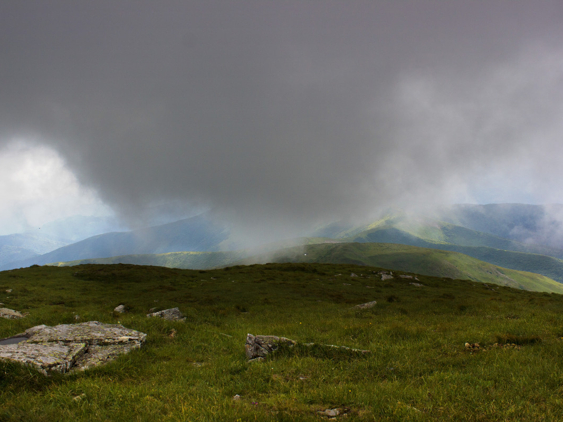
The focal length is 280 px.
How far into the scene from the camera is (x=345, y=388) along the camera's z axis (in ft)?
24.9

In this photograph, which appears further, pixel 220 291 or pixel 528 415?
pixel 220 291

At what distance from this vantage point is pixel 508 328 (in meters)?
12.4

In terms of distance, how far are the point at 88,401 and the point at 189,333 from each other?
7.57 meters

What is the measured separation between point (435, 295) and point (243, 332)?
35932 mm

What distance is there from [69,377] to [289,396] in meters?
7.24

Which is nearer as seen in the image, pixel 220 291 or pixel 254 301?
pixel 254 301

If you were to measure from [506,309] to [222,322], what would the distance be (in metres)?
19.7

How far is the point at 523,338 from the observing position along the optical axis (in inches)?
431

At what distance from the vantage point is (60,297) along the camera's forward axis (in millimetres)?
34090

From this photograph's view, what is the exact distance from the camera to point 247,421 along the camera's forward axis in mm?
6118

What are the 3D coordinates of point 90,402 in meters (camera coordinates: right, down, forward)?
(-5.20, 5.26, 7.68)

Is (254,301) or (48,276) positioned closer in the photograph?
(254,301)

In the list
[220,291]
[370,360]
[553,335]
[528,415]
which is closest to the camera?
[528,415]

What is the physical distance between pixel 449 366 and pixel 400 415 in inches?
157

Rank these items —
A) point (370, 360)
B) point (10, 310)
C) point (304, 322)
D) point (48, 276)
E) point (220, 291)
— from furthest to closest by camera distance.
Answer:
point (48, 276) > point (220, 291) > point (10, 310) > point (304, 322) > point (370, 360)

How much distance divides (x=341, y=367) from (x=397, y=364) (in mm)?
1872

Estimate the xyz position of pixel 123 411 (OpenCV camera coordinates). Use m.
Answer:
(-3.96, 5.09, 7.07)

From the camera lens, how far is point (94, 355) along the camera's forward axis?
1063 centimetres

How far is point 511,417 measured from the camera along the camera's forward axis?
5.97 metres

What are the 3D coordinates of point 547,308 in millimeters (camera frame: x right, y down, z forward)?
(20318, 7542, 20551)

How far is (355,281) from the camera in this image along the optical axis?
51.9 meters

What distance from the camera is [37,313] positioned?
1994cm
